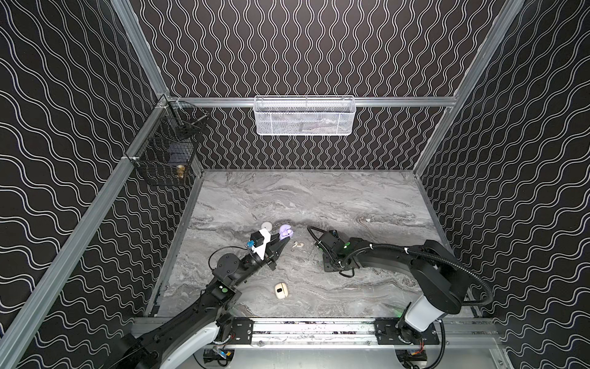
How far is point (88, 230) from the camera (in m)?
0.566
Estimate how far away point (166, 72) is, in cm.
87.3
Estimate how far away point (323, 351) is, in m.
0.728
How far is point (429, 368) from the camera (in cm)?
69.1
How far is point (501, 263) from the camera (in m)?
0.736
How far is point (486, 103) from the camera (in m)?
0.817
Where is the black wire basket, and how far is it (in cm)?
(167, 147), 94.6 cm
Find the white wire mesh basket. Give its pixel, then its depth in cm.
(296, 116), 103.9 cm
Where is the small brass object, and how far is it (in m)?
(179, 168), 0.832 m
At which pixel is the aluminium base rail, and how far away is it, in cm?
(269, 333), 77.0 cm
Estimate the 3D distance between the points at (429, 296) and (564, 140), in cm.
51.4
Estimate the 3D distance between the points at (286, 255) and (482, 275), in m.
0.718
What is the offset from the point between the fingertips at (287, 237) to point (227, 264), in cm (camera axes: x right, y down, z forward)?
-14.9, 4.5, -13.5
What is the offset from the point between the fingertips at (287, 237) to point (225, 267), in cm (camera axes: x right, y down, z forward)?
-15.3, 5.1, -13.8
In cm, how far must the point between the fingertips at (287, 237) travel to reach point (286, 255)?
23.7
